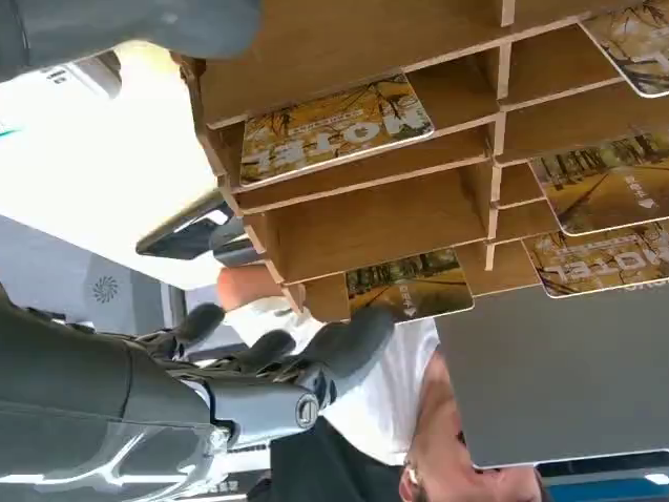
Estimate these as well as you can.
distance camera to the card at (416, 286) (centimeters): 22
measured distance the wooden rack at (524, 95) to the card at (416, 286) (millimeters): 94
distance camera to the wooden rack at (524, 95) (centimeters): 16
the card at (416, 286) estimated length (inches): 2
